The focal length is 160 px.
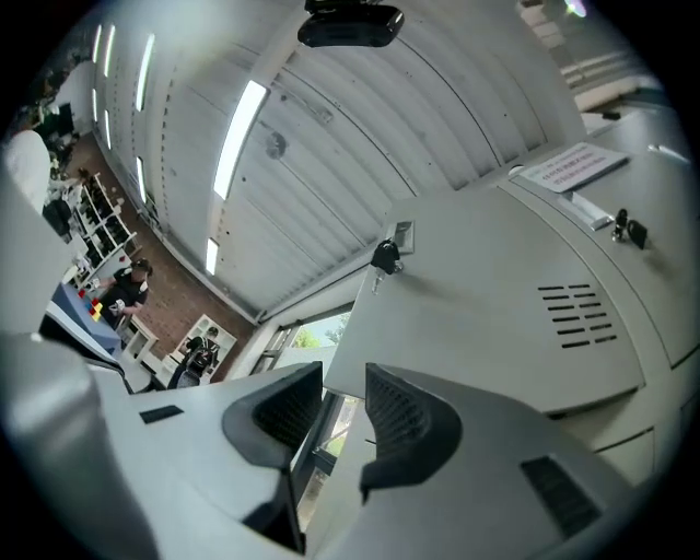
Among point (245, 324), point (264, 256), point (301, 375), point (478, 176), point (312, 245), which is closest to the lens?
point (301, 375)

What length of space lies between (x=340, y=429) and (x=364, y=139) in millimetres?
2220

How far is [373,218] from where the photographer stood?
1518 millimetres

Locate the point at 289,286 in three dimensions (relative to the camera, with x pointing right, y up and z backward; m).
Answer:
(-1.000, -0.070, -2.792)

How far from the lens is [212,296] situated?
3465 millimetres

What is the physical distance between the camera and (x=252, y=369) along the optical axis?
2.812 m

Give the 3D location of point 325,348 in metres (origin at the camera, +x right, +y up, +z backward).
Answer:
(-0.246, -0.775, -1.837)

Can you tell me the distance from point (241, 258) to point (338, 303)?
202.9cm

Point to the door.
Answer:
[493, 307]

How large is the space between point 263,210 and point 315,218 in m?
0.738

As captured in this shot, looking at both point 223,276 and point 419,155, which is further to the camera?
point 223,276

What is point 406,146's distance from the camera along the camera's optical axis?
1.002 metres

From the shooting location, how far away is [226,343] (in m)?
3.291

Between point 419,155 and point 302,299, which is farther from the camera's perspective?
point 302,299

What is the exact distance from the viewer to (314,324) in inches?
99.59

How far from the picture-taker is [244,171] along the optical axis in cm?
150.3

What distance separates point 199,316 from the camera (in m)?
3.091

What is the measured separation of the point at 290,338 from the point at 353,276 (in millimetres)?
1768
